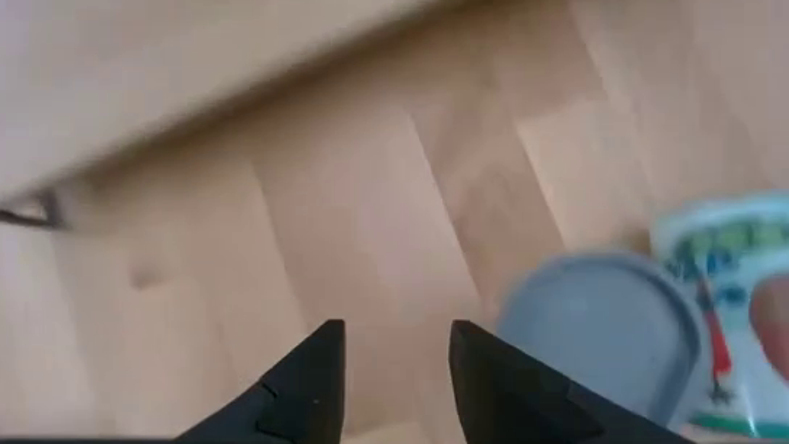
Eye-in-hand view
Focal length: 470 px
### Give me the fingertip distance to the green-and-red labelled can at pixel (753, 317). Tell me briefly.
Something like 14.3 cm.

